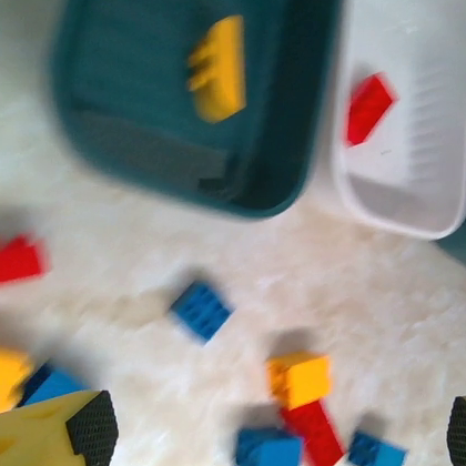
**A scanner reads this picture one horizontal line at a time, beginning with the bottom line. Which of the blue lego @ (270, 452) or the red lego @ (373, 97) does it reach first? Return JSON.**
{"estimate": "the blue lego"}

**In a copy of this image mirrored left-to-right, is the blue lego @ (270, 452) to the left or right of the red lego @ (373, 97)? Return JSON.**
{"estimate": "right"}

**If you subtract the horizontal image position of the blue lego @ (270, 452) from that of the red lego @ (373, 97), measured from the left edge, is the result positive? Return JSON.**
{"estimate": "yes"}

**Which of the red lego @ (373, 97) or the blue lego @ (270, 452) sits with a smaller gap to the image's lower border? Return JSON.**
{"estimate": "the blue lego"}

